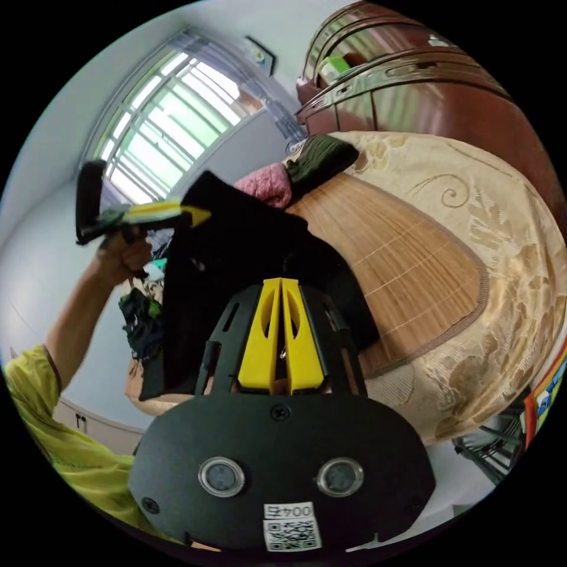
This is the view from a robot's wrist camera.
| camera range to the spot at 203,164 | 5.6 feet |
| true distance the spot at 228,358 to the spot at 239,170 | 8.0 feet |
| the spot at 239,170 z distance from camera | 6.0 feet |
| foreground pick, the spot at 249,140 vs the spot at 394,311 | The spot at 394,311 |
| estimated 3D distance, the spot at 394,311 to the spot at 249,140 | 7.8 feet |
